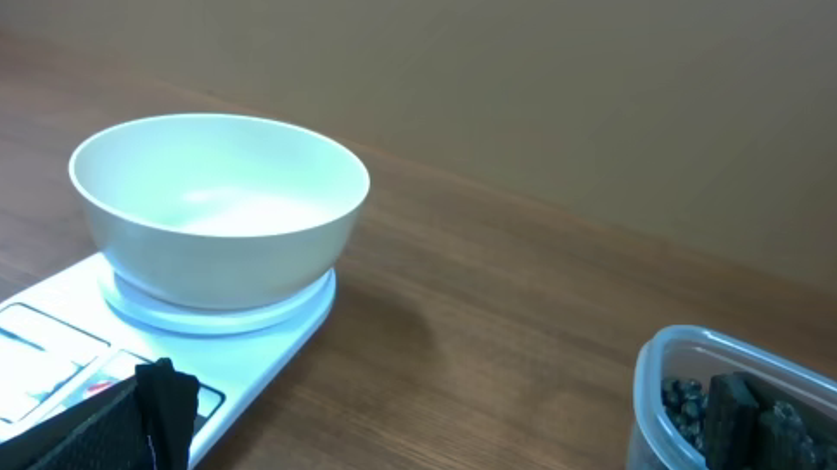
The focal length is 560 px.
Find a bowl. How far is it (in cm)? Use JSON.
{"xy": [223, 194], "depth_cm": 40.3}
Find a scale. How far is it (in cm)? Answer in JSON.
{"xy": [59, 342], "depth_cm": 29.4}
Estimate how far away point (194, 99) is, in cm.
69.9
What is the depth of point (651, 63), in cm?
55.2
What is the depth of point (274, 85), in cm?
69.2
